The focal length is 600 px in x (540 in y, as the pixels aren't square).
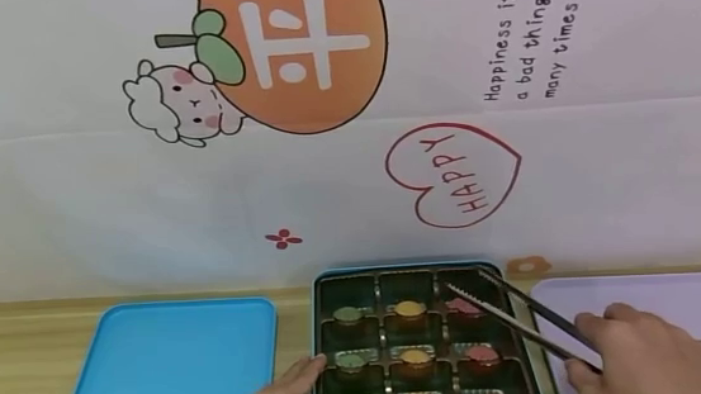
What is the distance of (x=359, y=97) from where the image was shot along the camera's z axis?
45.3 cm

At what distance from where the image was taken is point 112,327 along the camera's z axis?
1.929 feet

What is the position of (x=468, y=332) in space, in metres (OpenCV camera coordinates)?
(0.110, 0.141, 0.555)

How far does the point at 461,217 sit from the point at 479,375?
0.162m

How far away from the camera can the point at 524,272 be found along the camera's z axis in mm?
637

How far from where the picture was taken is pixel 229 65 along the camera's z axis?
1.409 ft

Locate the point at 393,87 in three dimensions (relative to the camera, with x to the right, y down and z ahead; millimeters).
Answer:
(30, -87, 449)

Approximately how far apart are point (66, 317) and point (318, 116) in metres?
0.376

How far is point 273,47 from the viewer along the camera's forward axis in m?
0.420

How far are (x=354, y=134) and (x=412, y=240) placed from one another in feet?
0.540

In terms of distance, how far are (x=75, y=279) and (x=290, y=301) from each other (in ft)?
0.747

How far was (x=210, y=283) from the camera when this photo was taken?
633mm

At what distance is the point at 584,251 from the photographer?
2.027ft

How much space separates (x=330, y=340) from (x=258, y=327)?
0.075 m

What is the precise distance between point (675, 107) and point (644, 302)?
19.2 cm

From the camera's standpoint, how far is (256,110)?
0.459m

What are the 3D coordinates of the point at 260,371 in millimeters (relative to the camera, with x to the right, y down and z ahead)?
(-83, 180, 540)

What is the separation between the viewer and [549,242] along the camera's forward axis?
603mm
